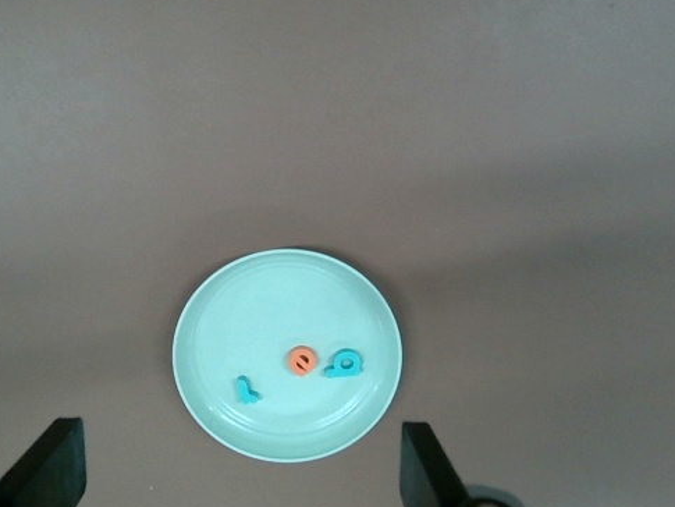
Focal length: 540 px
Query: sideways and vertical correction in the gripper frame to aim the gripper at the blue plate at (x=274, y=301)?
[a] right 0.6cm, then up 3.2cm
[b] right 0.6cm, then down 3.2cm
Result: b
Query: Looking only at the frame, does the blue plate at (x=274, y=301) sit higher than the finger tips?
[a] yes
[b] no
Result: a
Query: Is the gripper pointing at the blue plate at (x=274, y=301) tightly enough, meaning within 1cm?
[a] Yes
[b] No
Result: b
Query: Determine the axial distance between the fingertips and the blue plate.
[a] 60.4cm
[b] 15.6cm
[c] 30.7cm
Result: c
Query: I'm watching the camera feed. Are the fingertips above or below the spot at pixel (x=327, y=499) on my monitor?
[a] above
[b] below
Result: a
